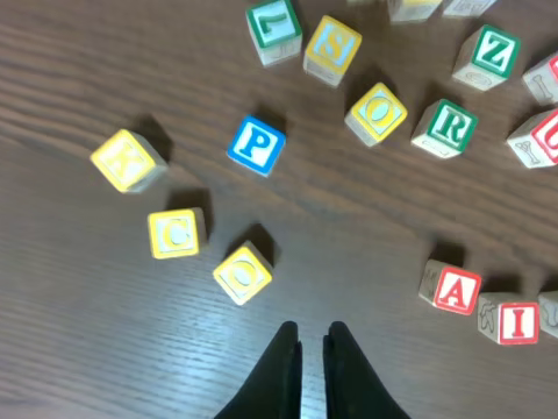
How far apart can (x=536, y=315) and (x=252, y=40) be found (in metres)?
0.288

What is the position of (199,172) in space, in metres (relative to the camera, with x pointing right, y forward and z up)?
(-0.058, 0.285, 0.027)

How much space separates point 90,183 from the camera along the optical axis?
0.940 ft

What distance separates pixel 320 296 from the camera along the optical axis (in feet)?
0.942

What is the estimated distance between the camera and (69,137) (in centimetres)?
28.6

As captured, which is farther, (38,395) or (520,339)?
(38,395)

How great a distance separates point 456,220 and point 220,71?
212 millimetres

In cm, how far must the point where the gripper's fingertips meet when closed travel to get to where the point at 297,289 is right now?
19.4

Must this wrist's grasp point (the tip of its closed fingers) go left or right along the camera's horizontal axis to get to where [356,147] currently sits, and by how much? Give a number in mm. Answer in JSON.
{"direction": "right", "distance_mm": 52}

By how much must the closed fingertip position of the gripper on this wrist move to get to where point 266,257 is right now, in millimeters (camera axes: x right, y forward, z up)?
(-15, 191, -2)

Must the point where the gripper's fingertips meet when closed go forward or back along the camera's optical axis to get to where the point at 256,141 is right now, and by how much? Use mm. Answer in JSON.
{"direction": "forward", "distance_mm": 159}

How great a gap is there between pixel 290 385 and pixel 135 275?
0.784ft

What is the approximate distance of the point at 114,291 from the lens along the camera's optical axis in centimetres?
28.9

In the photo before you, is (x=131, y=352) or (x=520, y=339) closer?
(x=520, y=339)

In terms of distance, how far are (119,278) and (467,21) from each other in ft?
1.077

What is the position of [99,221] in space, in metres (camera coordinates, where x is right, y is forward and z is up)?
(-0.131, 0.287, -0.009)

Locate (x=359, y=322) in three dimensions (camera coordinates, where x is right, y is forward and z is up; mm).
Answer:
(63, 287, -88)

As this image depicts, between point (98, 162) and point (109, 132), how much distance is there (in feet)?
0.131

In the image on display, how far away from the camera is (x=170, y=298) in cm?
28.9

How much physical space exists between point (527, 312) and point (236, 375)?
21.9cm

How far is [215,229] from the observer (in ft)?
0.940

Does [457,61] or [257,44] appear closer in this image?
[257,44]

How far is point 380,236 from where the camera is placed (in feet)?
0.934

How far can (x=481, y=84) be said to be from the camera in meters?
0.270

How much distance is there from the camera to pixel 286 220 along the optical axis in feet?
0.936
